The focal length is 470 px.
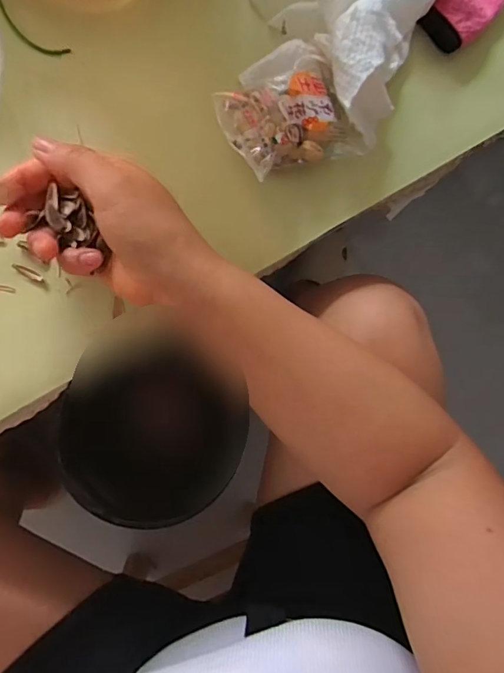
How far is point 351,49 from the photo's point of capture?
315mm

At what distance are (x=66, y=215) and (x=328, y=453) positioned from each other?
222 mm

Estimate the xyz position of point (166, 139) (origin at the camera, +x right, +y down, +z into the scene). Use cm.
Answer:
(-6.4, -14.7, 34.9)

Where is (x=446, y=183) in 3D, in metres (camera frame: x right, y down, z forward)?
(0.623, -0.491, 1.496)

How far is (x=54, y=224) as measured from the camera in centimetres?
28.5

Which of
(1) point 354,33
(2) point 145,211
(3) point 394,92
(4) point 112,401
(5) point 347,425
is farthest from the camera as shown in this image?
(4) point 112,401

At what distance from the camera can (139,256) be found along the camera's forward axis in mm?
261

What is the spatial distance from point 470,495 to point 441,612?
2.67 inches

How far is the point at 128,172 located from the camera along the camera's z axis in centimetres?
26.1

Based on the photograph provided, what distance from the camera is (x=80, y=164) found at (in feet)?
0.835

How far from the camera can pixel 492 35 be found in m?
0.370

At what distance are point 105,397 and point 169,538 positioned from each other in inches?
16.17

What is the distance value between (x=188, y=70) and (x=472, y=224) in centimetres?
125.8

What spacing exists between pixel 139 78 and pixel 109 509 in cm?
46.5

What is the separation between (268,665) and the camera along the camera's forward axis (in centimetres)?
29.4

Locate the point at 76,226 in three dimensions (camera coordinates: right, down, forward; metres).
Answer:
(-0.108, -0.068, 0.285)

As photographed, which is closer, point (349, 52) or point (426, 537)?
point (426, 537)

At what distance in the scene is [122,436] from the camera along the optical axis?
568mm

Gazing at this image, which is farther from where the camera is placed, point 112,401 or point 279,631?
point 112,401

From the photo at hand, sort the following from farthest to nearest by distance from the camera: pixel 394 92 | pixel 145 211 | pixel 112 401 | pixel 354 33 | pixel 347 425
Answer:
pixel 112 401 > pixel 394 92 > pixel 354 33 > pixel 347 425 > pixel 145 211

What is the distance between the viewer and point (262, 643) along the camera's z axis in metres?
0.319

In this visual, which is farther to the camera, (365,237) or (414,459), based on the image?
(365,237)
